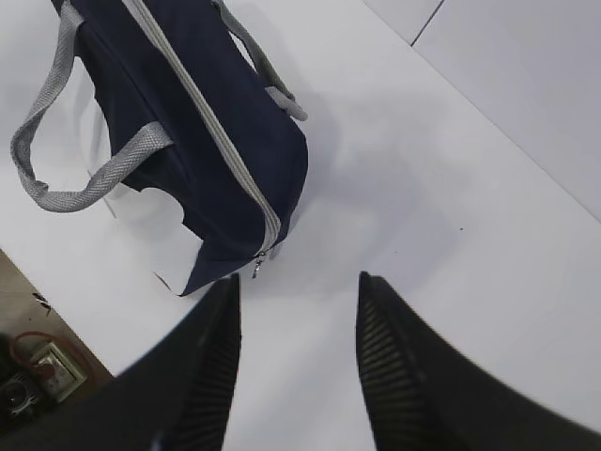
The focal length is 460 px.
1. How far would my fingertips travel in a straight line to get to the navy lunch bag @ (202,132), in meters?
From the end effector fingertips to the navy lunch bag it is 0.239 meters.
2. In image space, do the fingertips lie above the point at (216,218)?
No.
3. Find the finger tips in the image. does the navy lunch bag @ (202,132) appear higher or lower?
In the image, the navy lunch bag @ (202,132) appears higher than the finger tips.
